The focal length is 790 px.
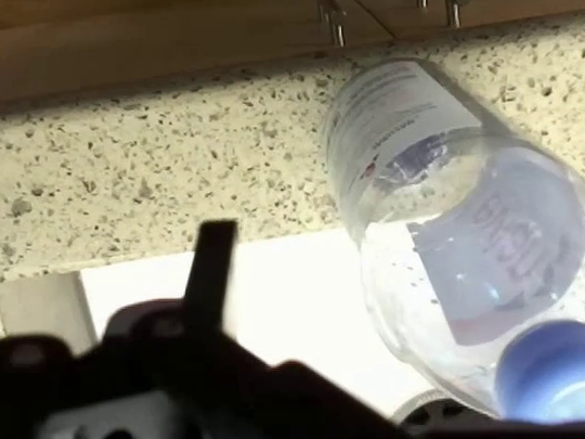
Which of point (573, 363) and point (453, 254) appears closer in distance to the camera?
point (573, 363)

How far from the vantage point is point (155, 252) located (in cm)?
42.8

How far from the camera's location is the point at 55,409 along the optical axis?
0.101 meters

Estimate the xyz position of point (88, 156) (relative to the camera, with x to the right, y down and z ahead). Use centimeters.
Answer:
(-10.4, -3.2, 40.8)

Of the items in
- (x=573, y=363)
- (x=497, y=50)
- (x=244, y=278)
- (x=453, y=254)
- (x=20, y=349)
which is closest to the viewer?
(x=20, y=349)

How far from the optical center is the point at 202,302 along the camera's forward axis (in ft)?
0.414

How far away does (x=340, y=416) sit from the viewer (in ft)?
0.297

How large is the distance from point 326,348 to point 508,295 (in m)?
0.392

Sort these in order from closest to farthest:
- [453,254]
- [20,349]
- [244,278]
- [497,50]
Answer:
1. [20,349]
2. [453,254]
3. [497,50]
4. [244,278]

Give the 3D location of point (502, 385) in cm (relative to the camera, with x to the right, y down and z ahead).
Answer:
(4.8, 3.8, 18.4)

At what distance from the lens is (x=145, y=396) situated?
112mm

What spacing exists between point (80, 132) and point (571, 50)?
0.254 m

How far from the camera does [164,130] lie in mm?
405

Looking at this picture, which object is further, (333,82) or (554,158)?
(333,82)

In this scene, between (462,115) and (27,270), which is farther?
(27,270)

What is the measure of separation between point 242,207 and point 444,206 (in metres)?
0.194

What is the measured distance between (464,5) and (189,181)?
0.860 feet

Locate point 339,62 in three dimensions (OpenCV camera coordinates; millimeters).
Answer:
(24, -81, 403)

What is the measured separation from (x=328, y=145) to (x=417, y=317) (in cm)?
13.5

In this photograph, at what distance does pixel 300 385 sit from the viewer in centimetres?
9.6

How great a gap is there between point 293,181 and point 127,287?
20.9 centimetres

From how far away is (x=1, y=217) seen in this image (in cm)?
41.6

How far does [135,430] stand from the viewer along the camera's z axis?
117 millimetres
